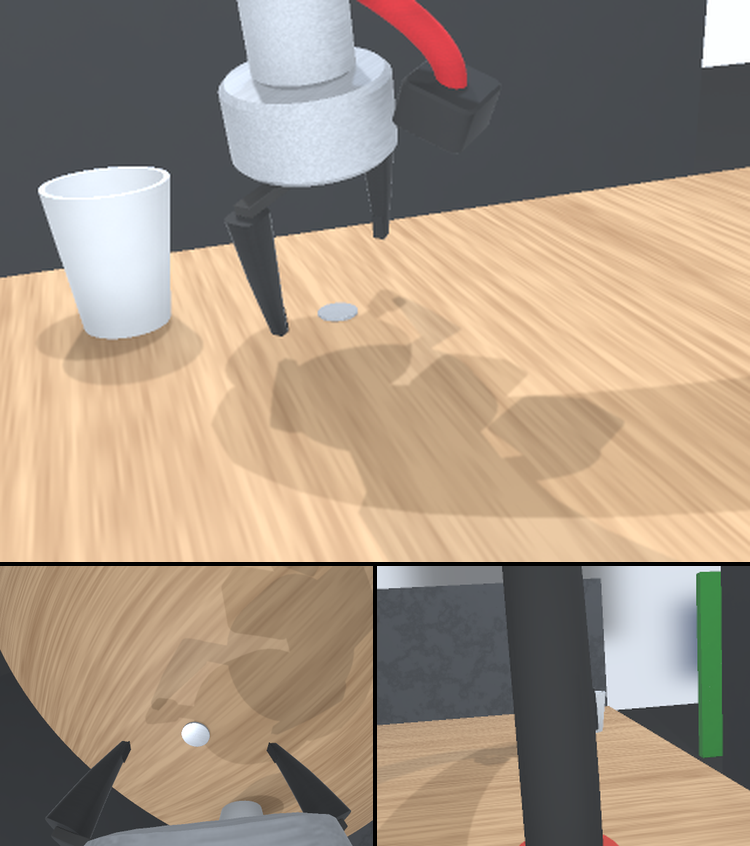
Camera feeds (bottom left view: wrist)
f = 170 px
Question: Sideways move to line up with the coin, please.
Answer: Probably 3 millimetres left.

Question: What's the along-axis gap between the gripper tips and the coin?
Answer: I'd say 22 millimetres.

